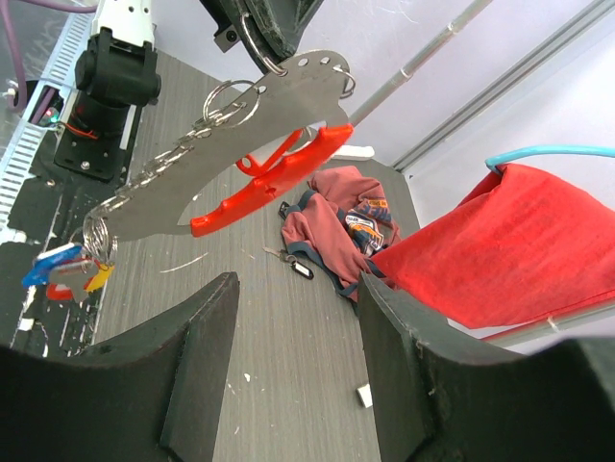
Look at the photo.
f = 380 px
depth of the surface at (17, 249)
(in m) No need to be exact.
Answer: 0.41 m.
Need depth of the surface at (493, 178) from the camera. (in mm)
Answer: 460 mm.
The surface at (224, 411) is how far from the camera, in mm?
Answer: 455 mm.
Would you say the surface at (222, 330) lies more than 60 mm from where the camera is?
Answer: Yes.
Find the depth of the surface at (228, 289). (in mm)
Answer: 128 mm.
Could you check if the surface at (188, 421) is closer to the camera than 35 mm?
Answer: No.
